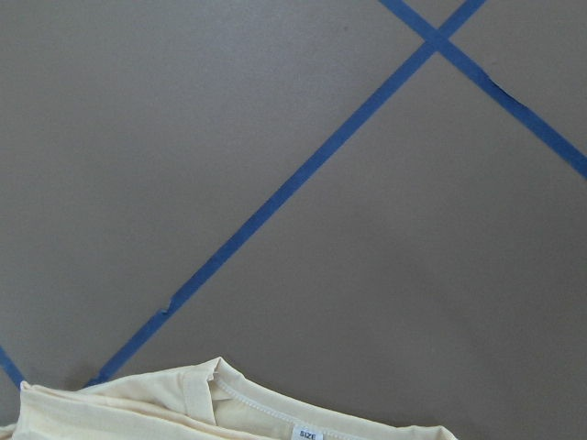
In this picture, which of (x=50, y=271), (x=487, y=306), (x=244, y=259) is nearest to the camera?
(x=487, y=306)

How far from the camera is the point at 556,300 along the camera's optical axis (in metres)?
0.254

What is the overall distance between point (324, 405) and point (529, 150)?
0.208 m

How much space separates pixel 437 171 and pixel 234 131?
0.143 metres

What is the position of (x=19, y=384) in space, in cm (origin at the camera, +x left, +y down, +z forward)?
(20.9, 12.6, 32.1)

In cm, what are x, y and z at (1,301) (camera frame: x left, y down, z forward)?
(22.9, 6.5, 33.1)

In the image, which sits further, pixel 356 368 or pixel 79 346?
pixel 79 346

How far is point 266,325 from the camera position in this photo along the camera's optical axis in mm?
288

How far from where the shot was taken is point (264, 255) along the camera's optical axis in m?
0.293

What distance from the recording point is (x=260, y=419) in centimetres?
27.5

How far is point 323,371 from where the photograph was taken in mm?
279

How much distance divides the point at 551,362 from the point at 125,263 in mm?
288

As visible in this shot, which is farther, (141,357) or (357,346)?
(141,357)

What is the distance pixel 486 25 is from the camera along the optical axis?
27.5 cm

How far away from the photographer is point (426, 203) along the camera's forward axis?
0.899 feet

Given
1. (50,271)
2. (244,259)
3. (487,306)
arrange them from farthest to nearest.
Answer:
(50,271) → (244,259) → (487,306)

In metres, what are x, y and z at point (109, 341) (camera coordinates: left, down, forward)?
(0.134, 0.089, 0.308)

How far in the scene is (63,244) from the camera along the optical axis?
0.323m

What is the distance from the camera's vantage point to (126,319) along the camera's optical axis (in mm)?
306

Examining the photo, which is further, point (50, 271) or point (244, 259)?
point (50, 271)

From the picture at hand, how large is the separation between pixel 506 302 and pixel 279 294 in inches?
5.64

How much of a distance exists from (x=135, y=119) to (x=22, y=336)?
7.38 inches

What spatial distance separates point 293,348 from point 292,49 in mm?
209
